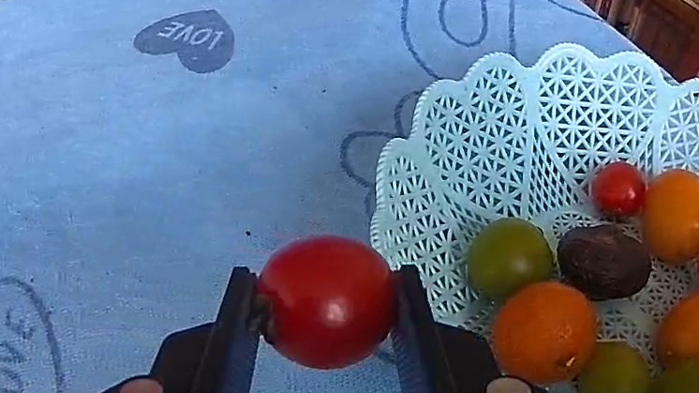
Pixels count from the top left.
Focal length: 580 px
in terms of distance from the camera, is the red tomato near (328, 301) farther or closer than the pale green lattice basket near (556, 118)? -> closer
right or left: where does the blue cloth near (3, 174) have to go to get to the red tomato near (328, 301)? -> right
Which direction, right or left, gets the pale green lattice basket near (556, 118) over to the red tomato near (328, 301)? -> left
To head to the pale green lattice basket near (556, 118), should the red tomato near (328, 301) move down or up in the image? -> up
